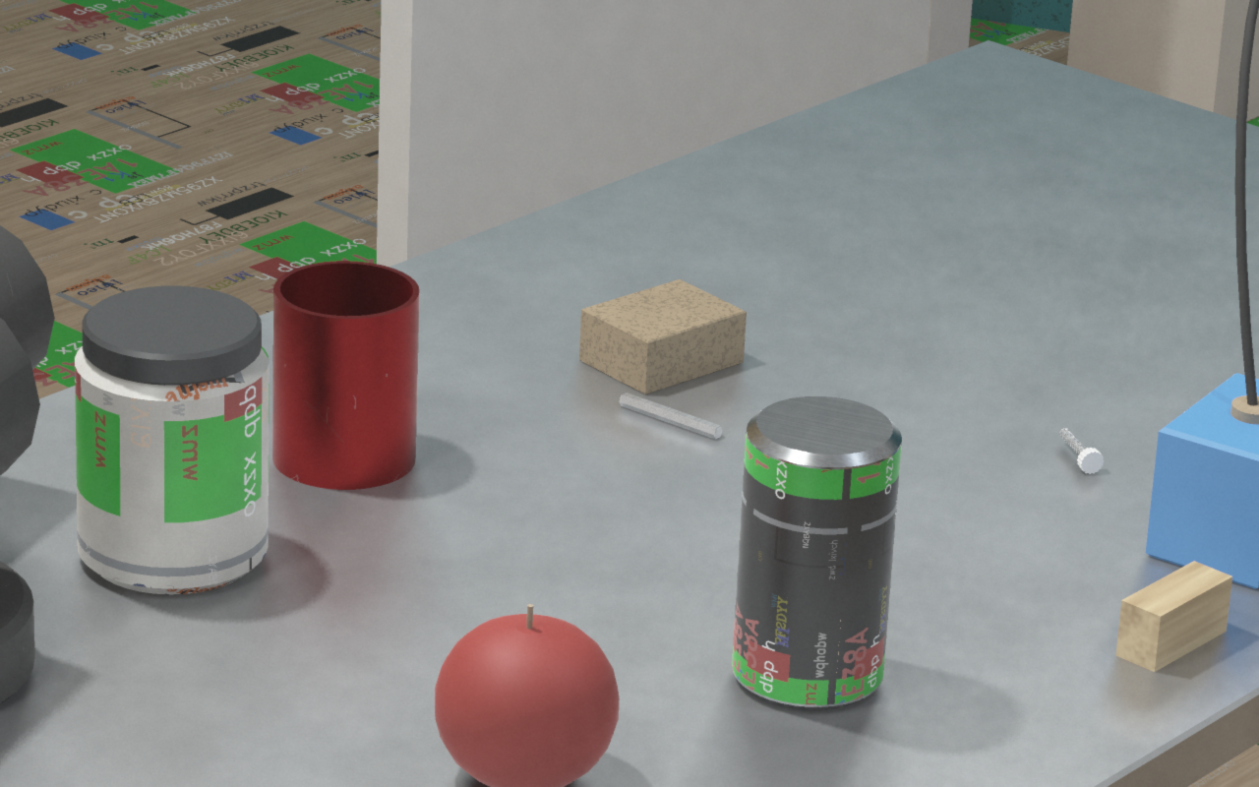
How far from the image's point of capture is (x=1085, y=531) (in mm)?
1932

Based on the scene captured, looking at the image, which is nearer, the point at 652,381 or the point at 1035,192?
the point at 652,381

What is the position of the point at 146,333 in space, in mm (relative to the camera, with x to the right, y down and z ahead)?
(-212, -26, 1804)

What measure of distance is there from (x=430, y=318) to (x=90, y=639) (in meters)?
0.386

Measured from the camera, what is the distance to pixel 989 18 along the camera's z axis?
17.679ft

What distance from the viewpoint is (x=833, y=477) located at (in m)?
1.713

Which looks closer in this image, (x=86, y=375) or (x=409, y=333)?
(x=86, y=375)

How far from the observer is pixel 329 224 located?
466.0cm

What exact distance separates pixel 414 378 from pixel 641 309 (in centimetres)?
17.3

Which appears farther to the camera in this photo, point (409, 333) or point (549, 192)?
point (549, 192)

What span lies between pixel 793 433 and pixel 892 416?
316 millimetres

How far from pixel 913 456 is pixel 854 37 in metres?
2.037

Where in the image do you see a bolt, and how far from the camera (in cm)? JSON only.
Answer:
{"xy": [1085, 455], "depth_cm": 198.4}

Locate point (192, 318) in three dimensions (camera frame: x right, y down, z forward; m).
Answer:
(-0.194, -0.033, 1.821)

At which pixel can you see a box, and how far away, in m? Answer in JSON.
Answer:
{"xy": [662, 335], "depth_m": 2.045}

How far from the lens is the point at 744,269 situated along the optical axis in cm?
220.3

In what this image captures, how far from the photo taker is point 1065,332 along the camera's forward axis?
7.036ft

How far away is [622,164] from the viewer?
3.783 meters

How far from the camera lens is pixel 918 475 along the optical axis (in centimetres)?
198.0
